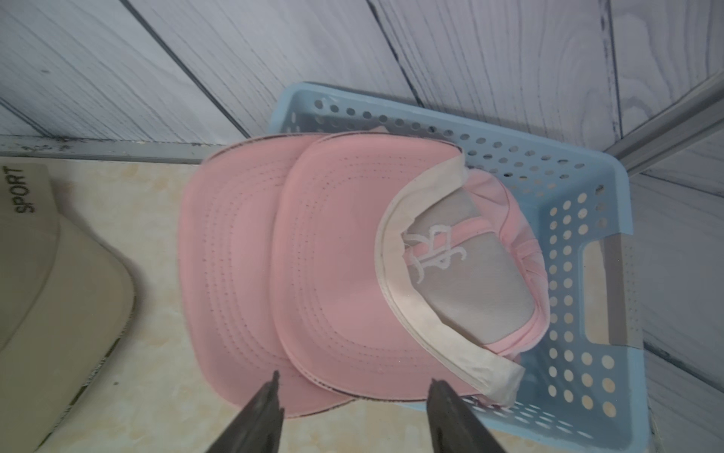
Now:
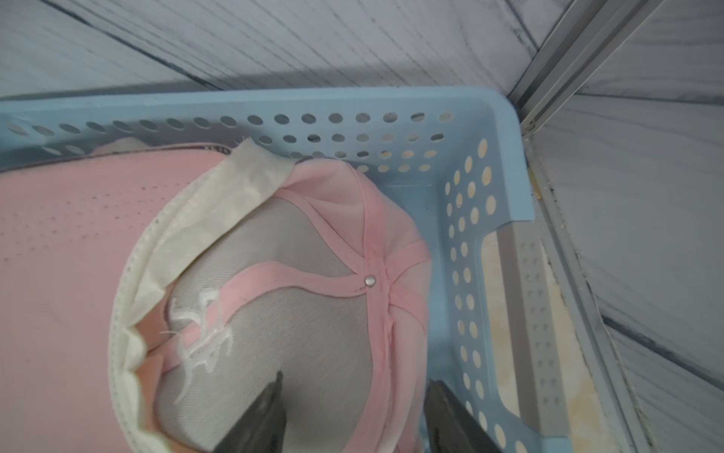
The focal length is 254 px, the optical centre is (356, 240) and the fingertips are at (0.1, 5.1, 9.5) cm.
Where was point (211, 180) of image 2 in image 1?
[445, 164]
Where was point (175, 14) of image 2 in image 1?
[440, 66]
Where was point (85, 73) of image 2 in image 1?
[368, 82]
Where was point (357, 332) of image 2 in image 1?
[519, 272]
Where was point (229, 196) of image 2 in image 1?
[448, 177]
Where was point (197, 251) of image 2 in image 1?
[430, 203]
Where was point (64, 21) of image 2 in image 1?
[387, 55]
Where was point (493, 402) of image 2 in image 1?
[581, 341]
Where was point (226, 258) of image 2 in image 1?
[451, 209]
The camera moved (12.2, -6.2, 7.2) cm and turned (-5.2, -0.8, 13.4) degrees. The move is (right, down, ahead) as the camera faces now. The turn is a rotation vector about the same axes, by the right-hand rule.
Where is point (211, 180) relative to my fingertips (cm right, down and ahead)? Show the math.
Same point in image 1: (445, 164)
Lens distortion: small
Without the rotation = (445, 164) rotated by (5.2, 0.8, -13.4) degrees = (429, 118)
Parallax in x = 429 - 211 = 218 px
Pixels from centre = 429 - 356 = 73 px
Depth = (focal length * move right - pixels from centre * move ahead) / parallax = (254 * 12.2 - 73 * 7.2) / 218 = (3098.8 - 525.6) / 218 = 2573.2 / 218 = 11.8 cm
Right of the camera ~ -6.8 cm
Down from the camera ~ -2.6 cm
Offset = (right, down, depth) - fingertips = (-6.8, -2.6, 11.8) - (0.1, 5.1, 9.5) = (-6.9, -7.7, 2.3) cm
Between the fingers? no
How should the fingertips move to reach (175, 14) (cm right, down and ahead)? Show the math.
Same point in image 1: (440, 66)
Lens distortion: small
Without the rotation = (440, 66) rotated by (5.2, 0.8, -13.4) degrees = (401, 12)
Parallax in x = 401 - 175 = 226 px
Pixels from centre = 401 - 356 = 45 px
Depth = (focal length * move right - pixels from centre * move ahead) / parallax = (254 * 12.2 - 45 * 7.2) / 226 = (3098.8 - 324) / 226 = 2774.8 / 226 = 12.3 cm
Right of the camera ~ -8.8 cm
Down from the camera ~ -10.3 cm
Offset = (right, down, depth) - fingertips = (-8.8, -10.3, 12.3) - (0.1, 5.1, 9.5) = (-8.9, -15.4, 2.8) cm
Between the fingers? no
